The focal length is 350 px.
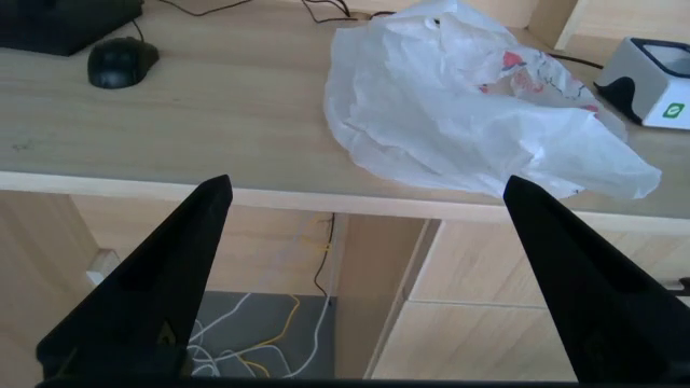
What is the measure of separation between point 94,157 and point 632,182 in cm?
36.4

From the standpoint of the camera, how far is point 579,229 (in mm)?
96

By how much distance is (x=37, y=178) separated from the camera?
0.798 feet

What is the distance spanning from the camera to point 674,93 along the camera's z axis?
37.5cm

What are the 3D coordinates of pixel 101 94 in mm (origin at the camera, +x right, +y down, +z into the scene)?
(-230, -103, 335)

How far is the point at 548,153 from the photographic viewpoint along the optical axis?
0.221 m

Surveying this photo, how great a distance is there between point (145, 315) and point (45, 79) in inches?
15.80

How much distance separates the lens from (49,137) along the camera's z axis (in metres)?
0.278

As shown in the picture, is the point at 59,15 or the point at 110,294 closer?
the point at 110,294

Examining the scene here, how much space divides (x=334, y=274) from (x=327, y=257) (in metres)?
0.081

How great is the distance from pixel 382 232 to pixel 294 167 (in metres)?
0.261

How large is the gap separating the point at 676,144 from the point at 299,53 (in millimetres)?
444

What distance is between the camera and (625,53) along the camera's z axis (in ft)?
1.390

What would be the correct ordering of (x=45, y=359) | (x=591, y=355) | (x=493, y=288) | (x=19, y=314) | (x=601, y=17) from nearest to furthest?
(x=45, y=359) → (x=591, y=355) → (x=493, y=288) → (x=601, y=17) → (x=19, y=314)

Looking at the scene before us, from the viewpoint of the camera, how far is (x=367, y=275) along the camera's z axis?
0.609 m

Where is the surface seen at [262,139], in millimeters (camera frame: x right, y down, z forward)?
(-68, -53, 302)

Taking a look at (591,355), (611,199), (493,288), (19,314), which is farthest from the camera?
(19,314)

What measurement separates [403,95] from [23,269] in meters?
0.951

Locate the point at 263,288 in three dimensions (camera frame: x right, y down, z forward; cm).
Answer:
(-25.8, 28.5, 115.9)

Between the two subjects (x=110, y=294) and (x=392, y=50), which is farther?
(x=392, y=50)

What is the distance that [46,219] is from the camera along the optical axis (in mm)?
828

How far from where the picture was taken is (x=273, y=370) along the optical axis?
104.2cm

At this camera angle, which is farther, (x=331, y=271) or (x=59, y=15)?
(x=331, y=271)
